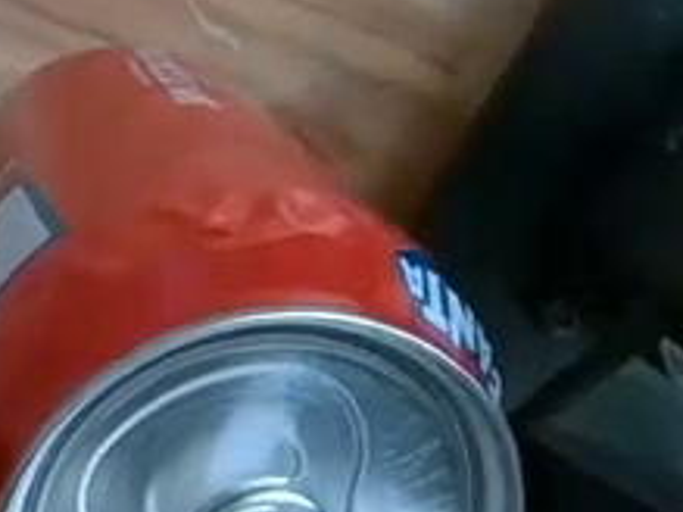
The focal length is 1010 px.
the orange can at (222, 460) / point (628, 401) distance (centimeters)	14.7
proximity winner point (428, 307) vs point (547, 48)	point (428, 307)
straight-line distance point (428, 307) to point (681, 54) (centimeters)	12.4
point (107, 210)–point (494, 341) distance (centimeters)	12.7
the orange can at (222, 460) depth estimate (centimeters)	10.2
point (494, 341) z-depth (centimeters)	22.5
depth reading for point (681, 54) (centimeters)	21.1
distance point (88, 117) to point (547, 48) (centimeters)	9.5
